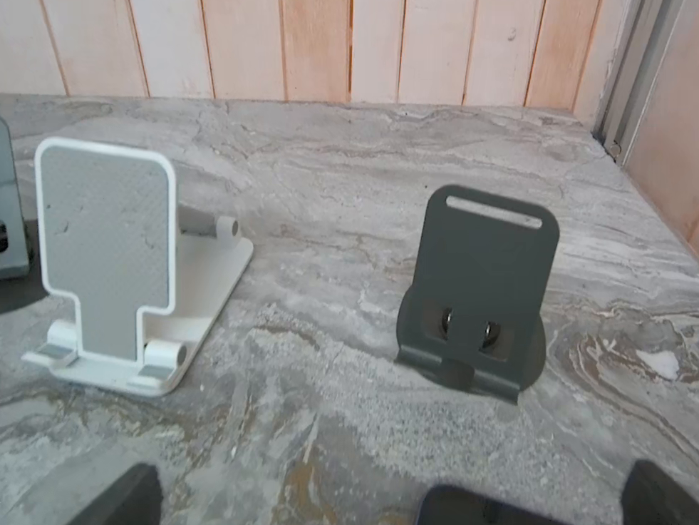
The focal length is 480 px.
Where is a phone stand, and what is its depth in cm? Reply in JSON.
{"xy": [145, 261], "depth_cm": 21.2}
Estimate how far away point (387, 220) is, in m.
0.348
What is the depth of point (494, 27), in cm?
47.5
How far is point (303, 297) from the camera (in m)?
0.282
